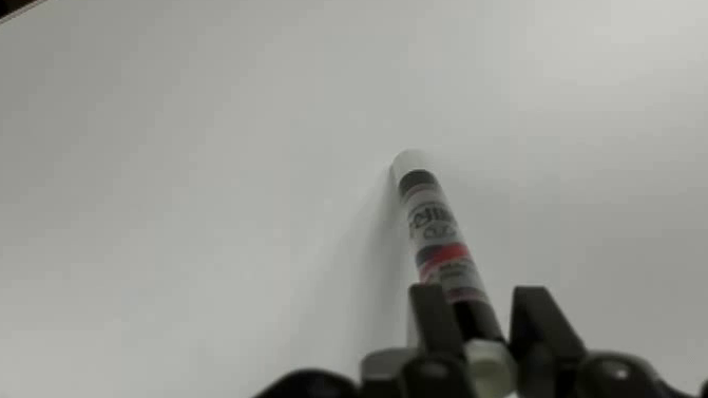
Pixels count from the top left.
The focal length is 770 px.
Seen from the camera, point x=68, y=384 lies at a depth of 26 cm.
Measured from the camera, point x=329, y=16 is 31 cm away.
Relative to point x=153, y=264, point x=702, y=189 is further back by 5 cm.
